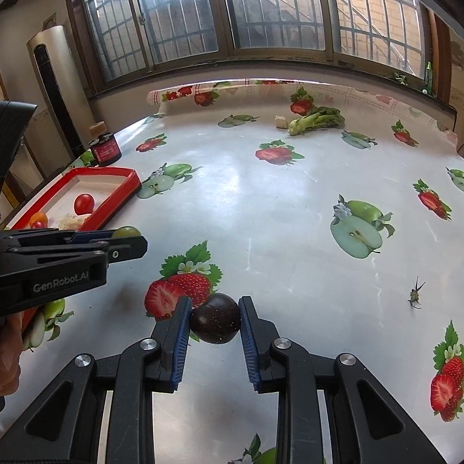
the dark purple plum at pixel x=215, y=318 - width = 0.027 m.
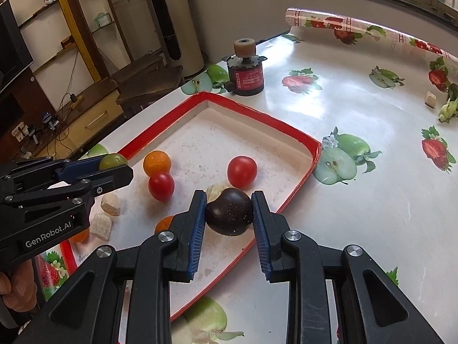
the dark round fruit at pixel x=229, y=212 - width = 0.028 m.
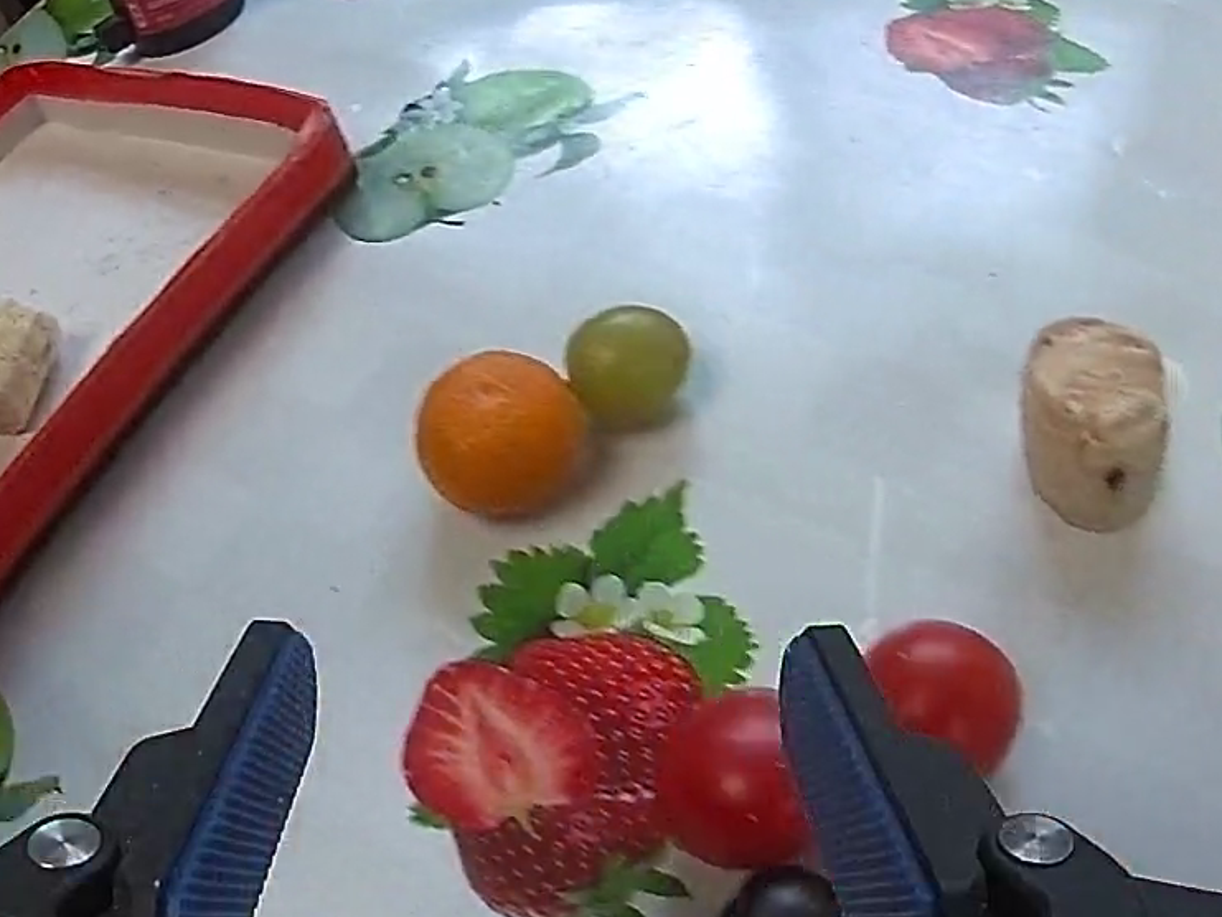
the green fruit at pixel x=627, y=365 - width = 0.027 m.
